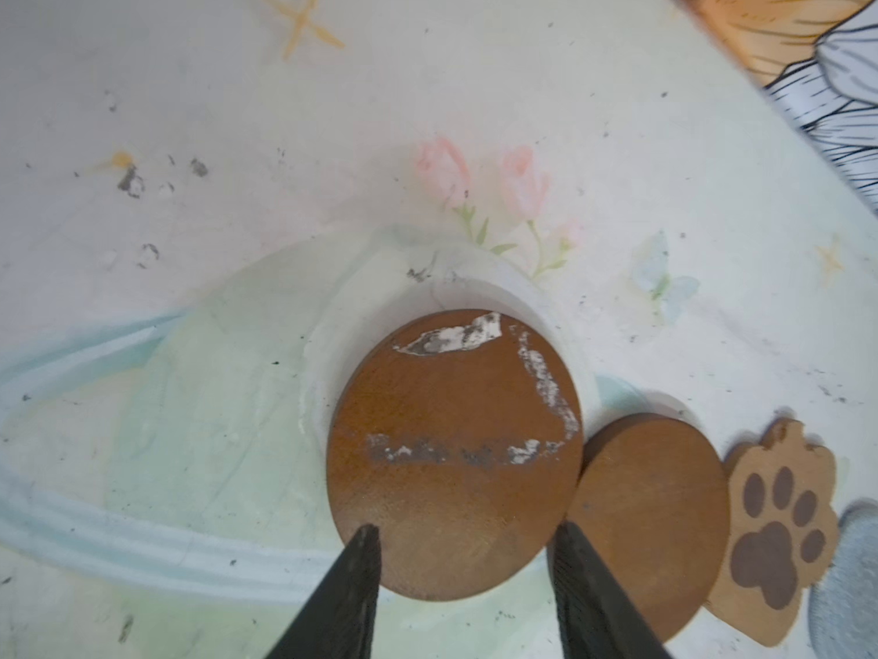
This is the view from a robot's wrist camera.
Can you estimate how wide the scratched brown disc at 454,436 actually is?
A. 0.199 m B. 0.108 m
B
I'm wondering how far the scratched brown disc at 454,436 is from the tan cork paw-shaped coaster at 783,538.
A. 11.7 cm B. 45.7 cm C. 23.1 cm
C
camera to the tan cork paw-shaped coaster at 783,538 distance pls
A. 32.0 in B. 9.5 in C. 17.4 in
B
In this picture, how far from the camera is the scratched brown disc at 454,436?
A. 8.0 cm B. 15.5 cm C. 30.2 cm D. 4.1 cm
B
